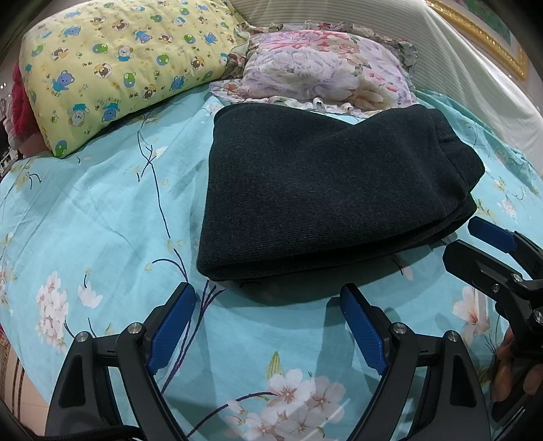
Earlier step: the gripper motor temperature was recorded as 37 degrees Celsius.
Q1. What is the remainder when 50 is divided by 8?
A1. The remainder is 2.

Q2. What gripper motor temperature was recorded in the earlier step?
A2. The recorded gripper motor temperature was 37 degrees Celsius.

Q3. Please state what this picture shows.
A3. The picture shows dark folded fabric on a blue floral sheet, with black grippers in the foreground and pillows behind it.

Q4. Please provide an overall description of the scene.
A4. A piece of dark folded fabric lies on a light blue, floral-patterned sheet. Black gripper fingers extend into view from the bottom and the right, and part of a hand is visible at the right edge. Patterned pillows are arranged in the background.

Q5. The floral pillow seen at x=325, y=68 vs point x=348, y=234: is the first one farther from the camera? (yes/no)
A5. Yes

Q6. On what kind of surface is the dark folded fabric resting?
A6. It is resting on a light blue sheet with a floral and branch pattern.

